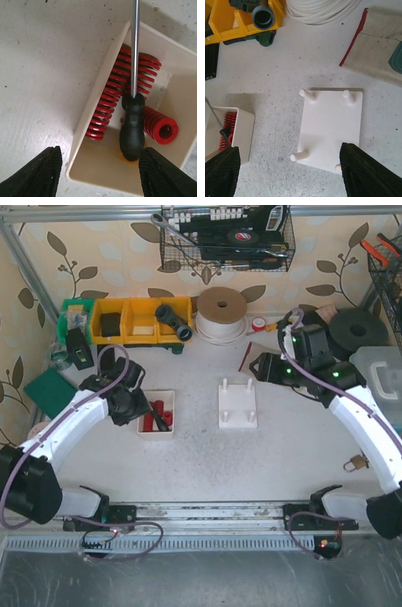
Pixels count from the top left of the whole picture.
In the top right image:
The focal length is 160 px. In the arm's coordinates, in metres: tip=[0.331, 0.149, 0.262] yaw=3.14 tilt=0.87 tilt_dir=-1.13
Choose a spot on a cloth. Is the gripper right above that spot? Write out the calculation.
Cloth: at (384, 53)
Going straight down, the gripper lands at: (347, 147)
Error right in the image ≈ 0.090 m
Error up in the image ≈ 0.174 m
Image right, in the arm's axes = (cos(yaw), sin(yaw)) = (cos(3.14), sin(3.14)) = (-1.000, 0.002)
Image up, in the arm's axes = (-sin(yaw), cos(yaw)) = (-0.002, -1.000)
Move = error right * image right + error up * image up = 0.090 * (-1.000, 0.002) + 0.174 * (-0.002, -1.000) = (-0.090, -0.174) m
New position = tip + move = (0.331, 0.149) + (-0.090, -0.174) = (0.241, -0.025) m
Length of the move = sqrt((-0.090)^2 + (-0.174)^2) = 0.196 m
Lined up (within 0.02 m)? 0.196 >= 0.02, so no
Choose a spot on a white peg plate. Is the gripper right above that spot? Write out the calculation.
White peg plate: at (329, 123)
Going straight down, the gripper lands at: (347, 147)
Error right in the image ≈ -0.028 m
Error up in the image ≈ 0.048 m
Image right, in the arm's axes = (cos(yaw), sin(yaw)) = (cos(3.14), sin(3.14)) = (-1.000, 0.002)
Image up, in the arm's axes = (-sin(yaw), cos(yaw)) = (-0.002, -1.000)
Move = error right * image right + error up * image up = -0.028 * (-1.000, 0.002) + 0.048 * (-0.002, -1.000) = (0.028, -0.048) m
New position = tip + move = (0.331, 0.149) + (0.028, -0.048) = (0.359, 0.101) m
Length of the move = sqrt(0.028^2 + (-0.048)^2) = 0.056 m
Lined up (within 0.02 m)? 0.056 >= 0.02, so no
